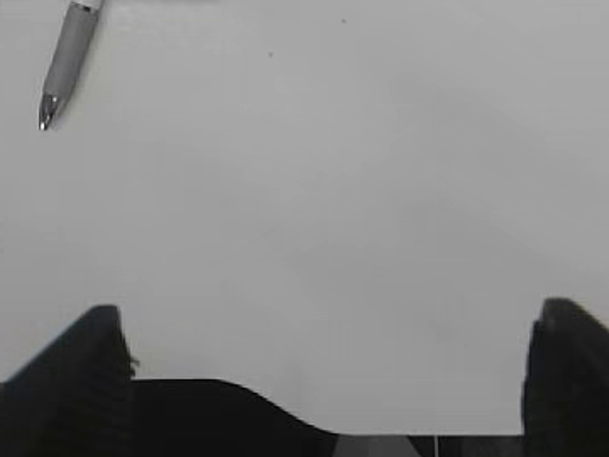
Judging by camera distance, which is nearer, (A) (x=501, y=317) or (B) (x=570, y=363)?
(B) (x=570, y=363)

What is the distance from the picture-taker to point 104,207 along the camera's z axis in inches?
14.30

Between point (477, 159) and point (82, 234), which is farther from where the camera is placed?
point (82, 234)

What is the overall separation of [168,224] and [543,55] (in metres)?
0.171

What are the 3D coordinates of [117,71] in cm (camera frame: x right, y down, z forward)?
(-8.0, -6.7, 35.5)

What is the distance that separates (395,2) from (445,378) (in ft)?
0.510

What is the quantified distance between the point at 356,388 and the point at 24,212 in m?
0.163

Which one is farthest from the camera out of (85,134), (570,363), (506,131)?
(85,134)

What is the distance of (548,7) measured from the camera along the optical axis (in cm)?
32.1

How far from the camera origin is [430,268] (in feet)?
1.123

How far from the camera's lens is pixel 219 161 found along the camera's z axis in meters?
0.352

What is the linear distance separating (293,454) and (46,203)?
0.482 m

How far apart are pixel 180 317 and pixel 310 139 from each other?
0.312ft

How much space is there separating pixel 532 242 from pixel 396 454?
0.648m

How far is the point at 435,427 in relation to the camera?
35.1 cm

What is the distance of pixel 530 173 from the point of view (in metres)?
0.330

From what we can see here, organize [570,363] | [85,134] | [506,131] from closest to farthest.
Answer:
[570,363] → [506,131] → [85,134]

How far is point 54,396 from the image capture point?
94 millimetres

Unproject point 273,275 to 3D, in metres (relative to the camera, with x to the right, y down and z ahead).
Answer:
(-0.013, 0.019, 0.354)

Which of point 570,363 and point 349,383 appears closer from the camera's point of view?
point 570,363

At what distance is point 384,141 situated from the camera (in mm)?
339

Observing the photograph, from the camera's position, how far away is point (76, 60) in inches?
13.80

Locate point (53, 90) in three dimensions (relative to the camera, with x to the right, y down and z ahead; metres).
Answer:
(-0.106, -0.058, 0.351)
